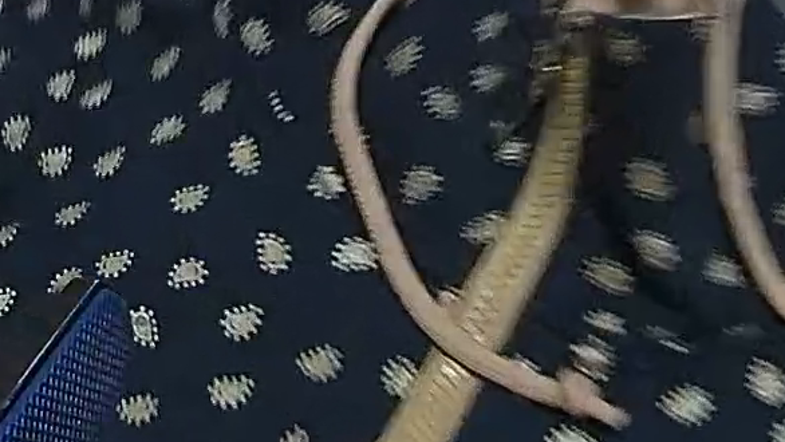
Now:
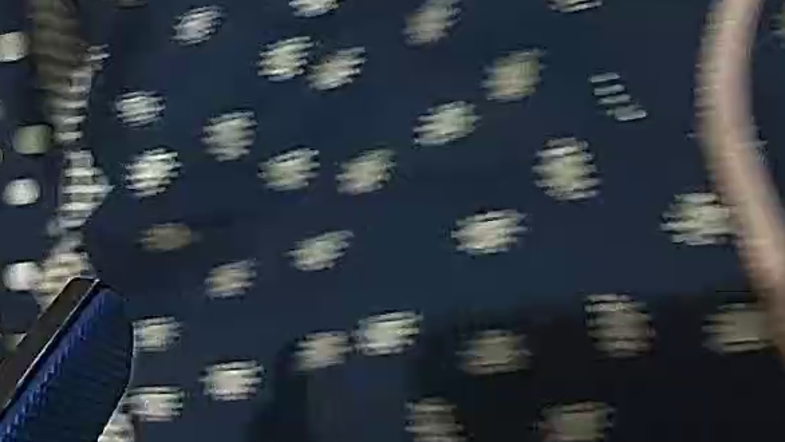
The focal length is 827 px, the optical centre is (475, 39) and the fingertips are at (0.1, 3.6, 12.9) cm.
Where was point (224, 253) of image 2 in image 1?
[3, 217]
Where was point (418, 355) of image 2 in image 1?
[131, 279]
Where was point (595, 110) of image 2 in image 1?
[264, 116]
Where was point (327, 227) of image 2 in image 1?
[77, 199]
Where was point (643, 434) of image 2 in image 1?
[286, 326]
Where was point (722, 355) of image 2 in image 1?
[342, 272]
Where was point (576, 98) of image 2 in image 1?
[252, 109]
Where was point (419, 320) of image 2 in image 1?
[131, 256]
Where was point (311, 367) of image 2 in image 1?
[59, 291]
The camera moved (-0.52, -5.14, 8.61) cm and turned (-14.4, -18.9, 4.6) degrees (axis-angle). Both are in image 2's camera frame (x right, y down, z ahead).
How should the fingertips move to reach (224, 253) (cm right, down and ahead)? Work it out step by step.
Same point in image 1: (3, 217)
Lens distortion: too large to triangulate
Depth by eye ~ 19.3 cm
Right of the camera ~ -6.2 cm
Down from the camera ~ 5.3 cm
From the fingertips = (right, down, depth) - fingertips = (-6.2, 5.3, 19.3) - (0.1, 3.6, 12.9) = (-6.3, 1.7, 6.4) cm
Is that point where the fingertips would close? no
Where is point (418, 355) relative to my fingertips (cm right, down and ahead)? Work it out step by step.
Same point in image 1: (131, 279)
Lens distortion: large, but it has little effect on this depth
Without the rotation = (131, 279) rotated by (14.4, 18.9, -4.6) degrees = (440, 68)
Shift in y = 68 - 355 = -287 px
Pixels from centre = 68 - 39 = 29 px
Depth = (focal length * move down - pixels from centre * move ahead) / shift = (827 * (-5.14) - 29 * 8.61) / (-287) = (-4250.78 - 249.69) / (-287) = -4500.47 / (-287) = 15.7 cm
Right of the camera ~ -1.1 cm
Down from the camera ~ 6.3 cm
From the fingertips = (right, down, depth) - fingertips = (-1.1, 6.3, 15.7) - (0.1, 3.6, 12.9) = (-1.2, 2.7, 2.8) cm
Is that point where the fingertips would close? no
